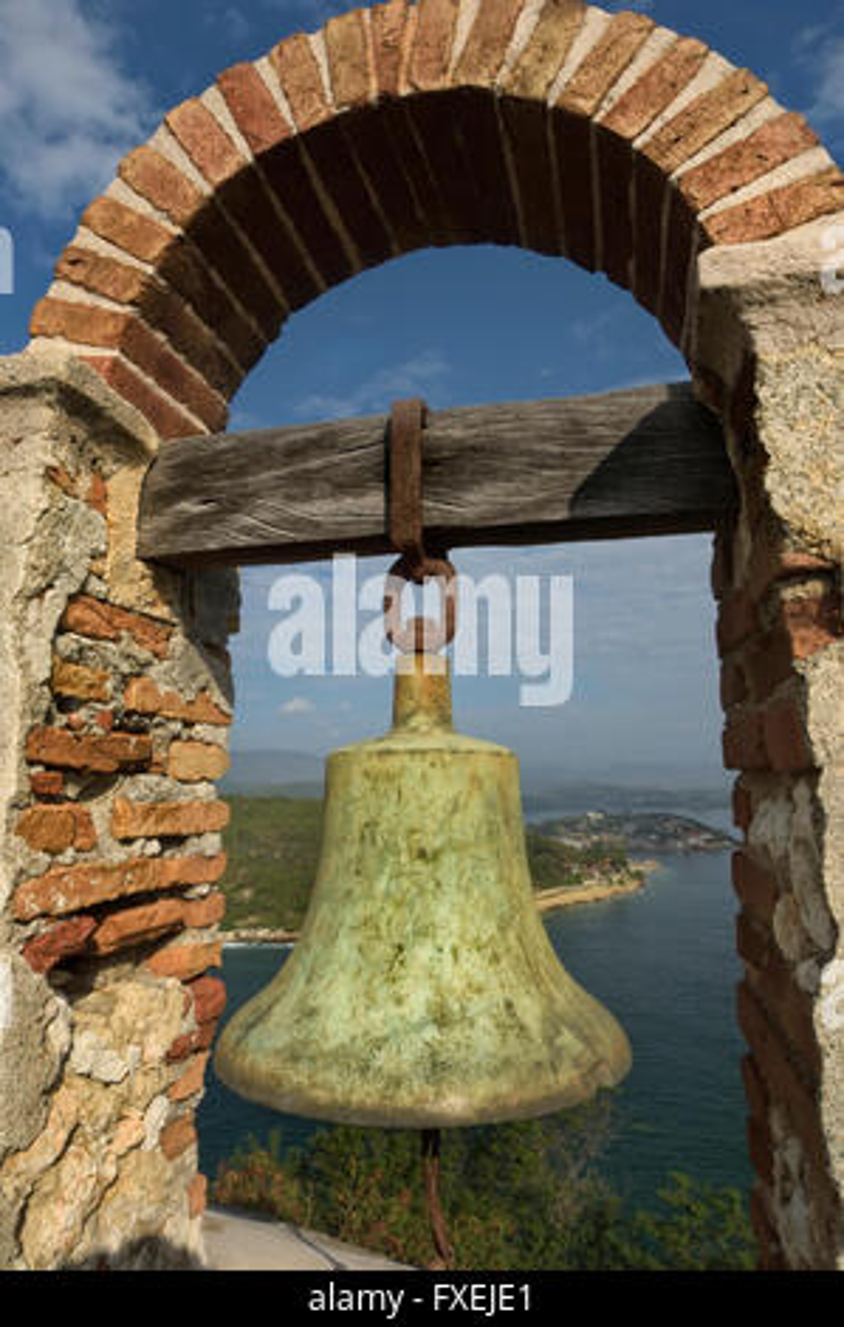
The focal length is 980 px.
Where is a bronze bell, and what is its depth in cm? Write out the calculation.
Position in the image: (424, 950)
Edge pixels: (419, 1125), (424, 656)
Size in pixels = √((424 - 419)² + (1125 - 656)²) = 469 px
Real size ≈ 52.0 cm
Depth = focal length · real size / size in pixels = 980 · 52.0 / 469 = 108.7 cm
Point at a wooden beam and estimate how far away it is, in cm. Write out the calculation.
Position in the image: (461, 481)
Edge pixels: (145, 509), (726, 458)
Size in pixels = √((726 - 145)² + (509 - 458)²) = 583 px
Real size ≈ 78.0 cm
Depth = focal length · real size / size in pixels = 980 · 78.0 / 583 = 131.1 cm
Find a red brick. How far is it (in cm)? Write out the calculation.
Position in the image: (108, 882)
Edge pixels: (12, 904), (224, 862)
Size in pixels = √((224 - 12)² + (904 - 862)²) = 216 px
Real size ≈ 28.9 cm
Depth = focal length · real size / size in pixels = 980 · 28.9 / 216 = 131.1 cm
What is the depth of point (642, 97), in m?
1.32
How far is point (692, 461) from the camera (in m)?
1.26
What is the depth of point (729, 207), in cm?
127.7
